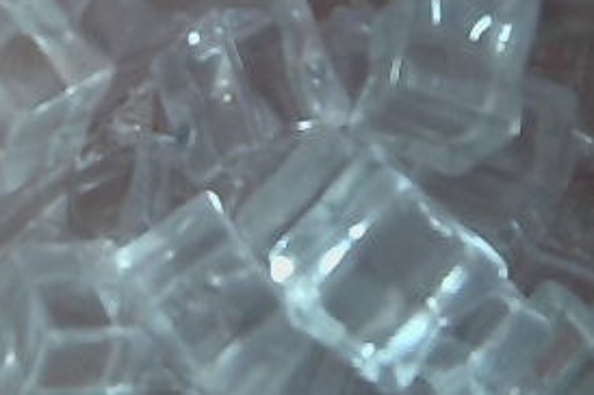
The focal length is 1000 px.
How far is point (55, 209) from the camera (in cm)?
17.1
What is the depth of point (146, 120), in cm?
16.6
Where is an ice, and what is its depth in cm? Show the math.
Position in the image: (454, 37)
Edges: (369, 56), (519, 87)
Apparent size = √((519 - 369)² + (87 - 56)²) = 153 px
Real size ≈ 2.3 cm
Distance = focal length × real size / apparent size = 1000 × 2.3 / 153 = 15.0 cm
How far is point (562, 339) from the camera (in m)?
0.156
